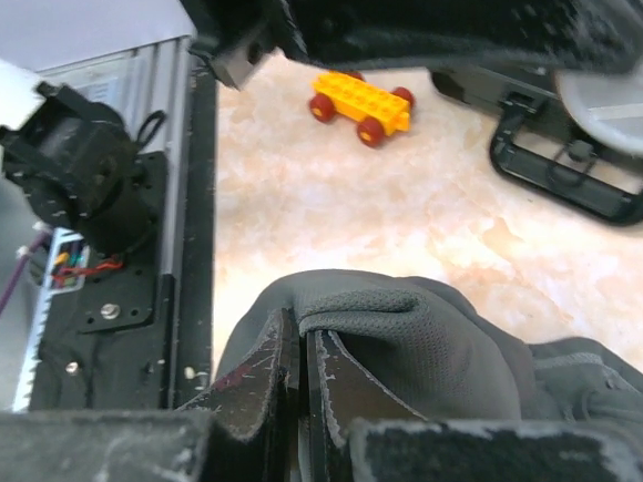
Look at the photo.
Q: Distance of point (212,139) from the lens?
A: 0.518 m.
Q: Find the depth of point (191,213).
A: 0.466 m.
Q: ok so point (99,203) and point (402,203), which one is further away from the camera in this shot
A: Point (402,203).
